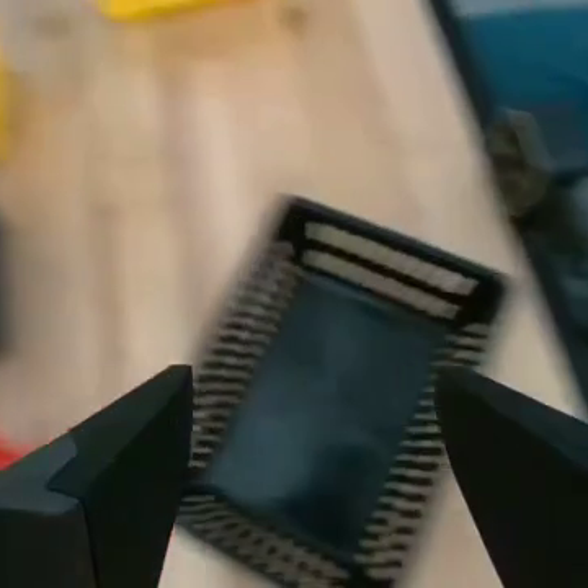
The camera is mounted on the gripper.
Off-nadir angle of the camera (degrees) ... 20°
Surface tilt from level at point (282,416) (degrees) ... 0°
